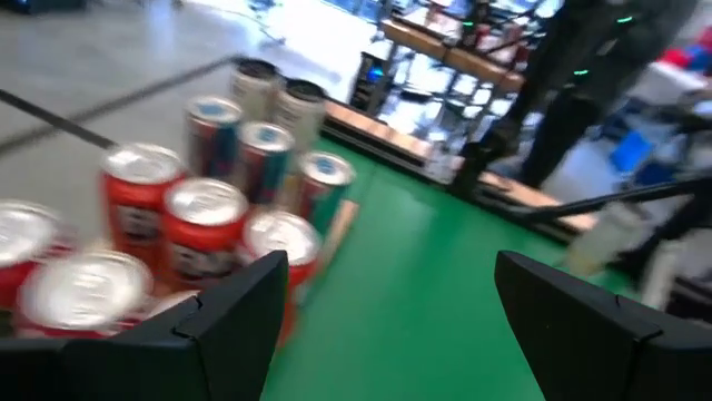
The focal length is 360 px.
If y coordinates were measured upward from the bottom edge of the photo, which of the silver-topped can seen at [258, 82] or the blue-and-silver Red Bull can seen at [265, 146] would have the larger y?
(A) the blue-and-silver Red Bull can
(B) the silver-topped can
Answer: (B)
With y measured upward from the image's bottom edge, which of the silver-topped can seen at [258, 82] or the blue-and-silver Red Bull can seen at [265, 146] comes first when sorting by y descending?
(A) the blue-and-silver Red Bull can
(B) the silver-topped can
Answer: (B)
